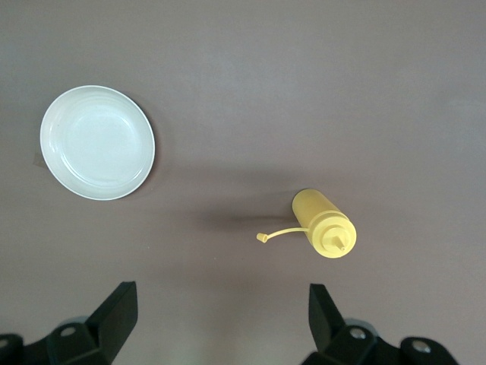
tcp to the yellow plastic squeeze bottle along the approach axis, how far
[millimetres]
approximately 224 millimeters
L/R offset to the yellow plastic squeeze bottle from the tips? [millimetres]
126 millimeters to the right
